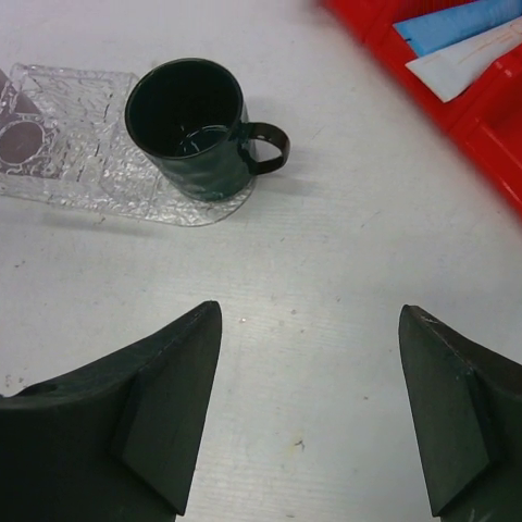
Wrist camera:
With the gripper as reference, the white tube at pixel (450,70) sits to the right.
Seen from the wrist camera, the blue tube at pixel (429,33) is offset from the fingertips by 10.2 centimetres right.
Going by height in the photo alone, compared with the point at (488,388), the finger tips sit higher.
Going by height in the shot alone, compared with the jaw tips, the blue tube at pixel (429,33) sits higher.
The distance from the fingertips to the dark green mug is 28.7 centimetres.
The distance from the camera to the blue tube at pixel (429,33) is 37.4 centimetres.
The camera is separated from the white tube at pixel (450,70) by 35.4 centimetres.
